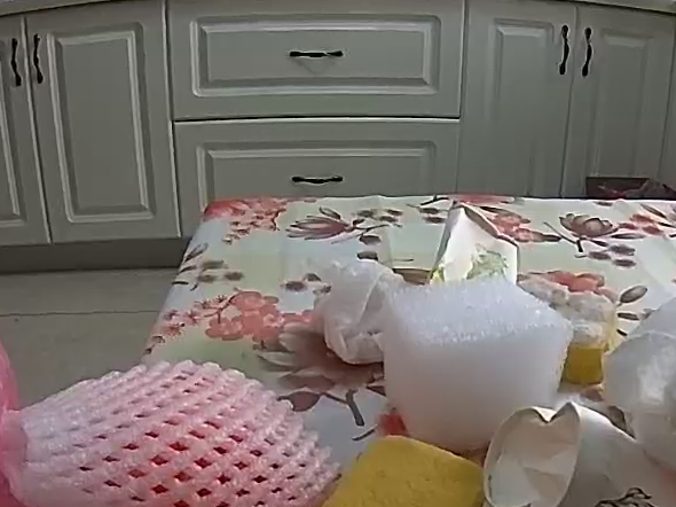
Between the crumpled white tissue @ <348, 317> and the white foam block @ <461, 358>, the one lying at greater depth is the crumpled white tissue.
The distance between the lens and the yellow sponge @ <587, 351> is 344mm.
